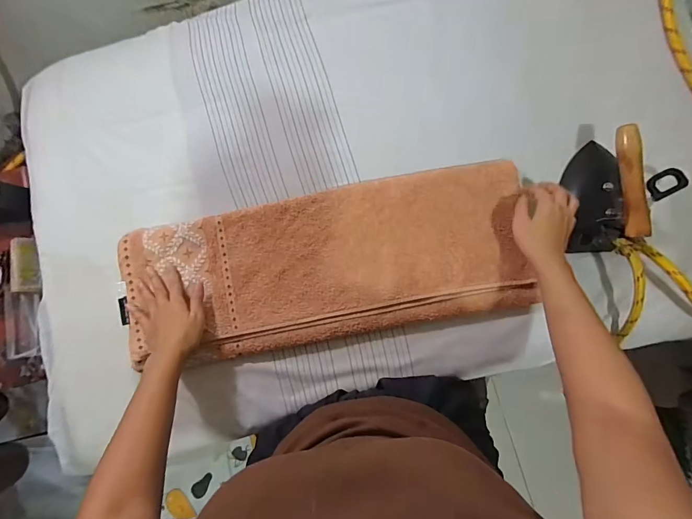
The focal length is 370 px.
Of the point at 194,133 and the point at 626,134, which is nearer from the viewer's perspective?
the point at 626,134

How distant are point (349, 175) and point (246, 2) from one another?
393 mm

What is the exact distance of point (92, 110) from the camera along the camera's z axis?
65.9 centimetres

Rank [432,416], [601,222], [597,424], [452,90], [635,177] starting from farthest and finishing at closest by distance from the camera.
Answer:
[452,90] > [601,222] > [635,177] > [432,416] > [597,424]

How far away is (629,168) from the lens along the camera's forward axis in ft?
1.78

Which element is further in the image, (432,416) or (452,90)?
(452,90)

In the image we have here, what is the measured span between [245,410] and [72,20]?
954 millimetres

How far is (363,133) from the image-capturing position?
672mm

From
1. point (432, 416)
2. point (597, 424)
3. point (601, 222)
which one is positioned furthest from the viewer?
point (601, 222)

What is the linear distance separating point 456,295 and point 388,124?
0.33 meters

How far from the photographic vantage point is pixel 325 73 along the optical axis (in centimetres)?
67.4

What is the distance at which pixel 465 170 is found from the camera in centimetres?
63.5

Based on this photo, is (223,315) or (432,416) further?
(223,315)

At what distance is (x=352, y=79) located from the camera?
0.67 meters

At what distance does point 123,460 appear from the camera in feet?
1.35

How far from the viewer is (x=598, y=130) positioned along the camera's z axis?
651 millimetres

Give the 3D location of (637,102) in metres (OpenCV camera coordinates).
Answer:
(0.491, -0.263, 0.627)

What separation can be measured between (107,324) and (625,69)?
39.63 inches

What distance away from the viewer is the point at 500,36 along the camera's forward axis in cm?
66.3

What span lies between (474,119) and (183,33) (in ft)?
1.89

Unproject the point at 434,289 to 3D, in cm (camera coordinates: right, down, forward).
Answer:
(14.7, 5.0, 62.2)

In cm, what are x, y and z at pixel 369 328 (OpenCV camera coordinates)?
(3.9, 11.7, 62.7)

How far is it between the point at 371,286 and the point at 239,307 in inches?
8.87
